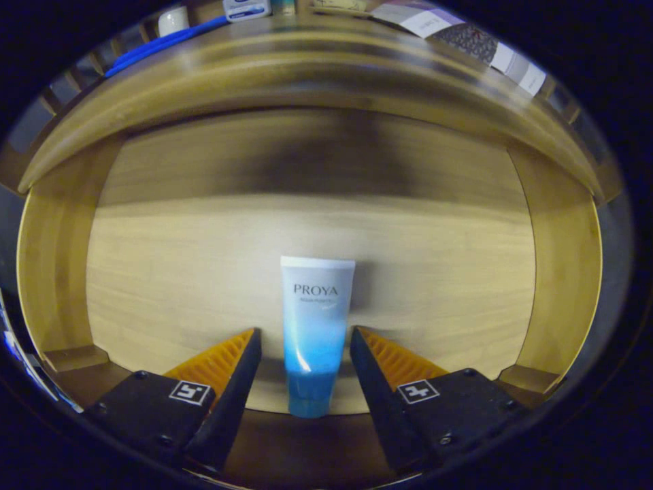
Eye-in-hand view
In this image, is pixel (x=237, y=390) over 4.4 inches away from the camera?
no

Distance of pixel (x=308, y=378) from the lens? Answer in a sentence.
In this image, the depth of pixel (x=308, y=378) is roughly 4.1 inches.

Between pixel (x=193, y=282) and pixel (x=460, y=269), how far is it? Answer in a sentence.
The 3D distance between pixel (x=460, y=269) and pixel (x=193, y=282) comes to 7.6 inches.

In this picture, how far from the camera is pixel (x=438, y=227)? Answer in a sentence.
The estimated depth of pixel (x=438, y=227) from the camera is 5.6 inches.

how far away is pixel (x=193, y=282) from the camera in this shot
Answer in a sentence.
The depth of pixel (x=193, y=282) is 5.0 inches.

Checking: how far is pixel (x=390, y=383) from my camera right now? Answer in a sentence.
The scene depth at pixel (x=390, y=383) is 2.8 inches.

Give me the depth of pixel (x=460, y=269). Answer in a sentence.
The range from the camera to pixel (x=460, y=269) is 5.5 inches.

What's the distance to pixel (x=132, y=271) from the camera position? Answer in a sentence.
The camera sees pixel (x=132, y=271) at a depth of 4.9 inches.

